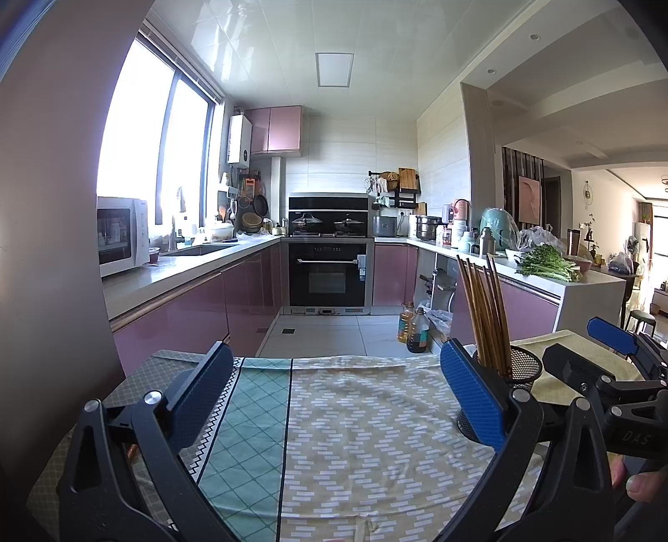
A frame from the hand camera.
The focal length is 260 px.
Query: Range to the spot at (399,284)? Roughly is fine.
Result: ~2.6 m
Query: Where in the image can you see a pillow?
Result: no pillow visible
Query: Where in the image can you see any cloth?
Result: (355,438)
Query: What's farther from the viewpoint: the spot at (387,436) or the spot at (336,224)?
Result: the spot at (336,224)
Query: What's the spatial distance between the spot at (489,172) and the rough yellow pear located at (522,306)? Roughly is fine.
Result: can't see any rough yellow pear
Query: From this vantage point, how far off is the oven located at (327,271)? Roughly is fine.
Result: ~2.5 m
